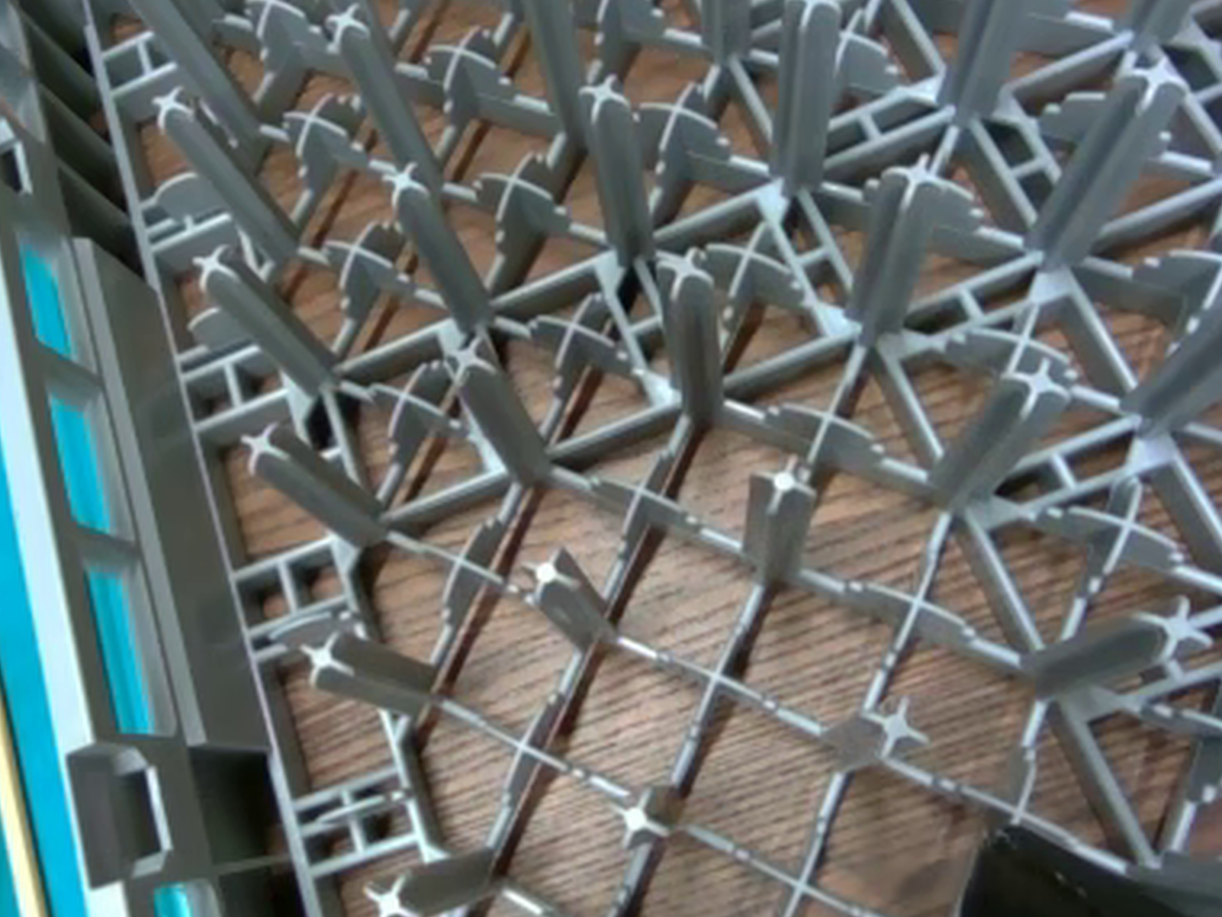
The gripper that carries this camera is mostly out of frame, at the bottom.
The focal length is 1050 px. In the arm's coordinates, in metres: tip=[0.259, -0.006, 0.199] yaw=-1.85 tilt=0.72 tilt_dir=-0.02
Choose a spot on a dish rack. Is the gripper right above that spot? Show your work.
Dish rack: at (728, 407)
Spot straight below the gripper: (625, 814)
Error right in the picture ~ 0.033 m
Error up in the picture ~ 0.111 m
Picture right, in the arm's axes = (cos(yaw), sin(yaw)) = (cos(-1.85), sin(-1.85)) = (-0.276, -0.961)
Picture up, in the arm's axes = (-sin(yaw), cos(yaw)) = (0.961, -0.276)
Move = error right * picture right + error up * picture up = 0.033 * (-0.276, -0.961) + 0.111 * (0.961, -0.276) = (0.098, -0.062) m
New position = tip + move = (0.259, -0.006) + (0.098, -0.062) = (0.357, -0.068) m
Length of the move = sqrt(0.098**2 + (-0.062)**2) = 0.116 m
Lined up (within 0.02 m)? 0.116 >= 0.02, so no
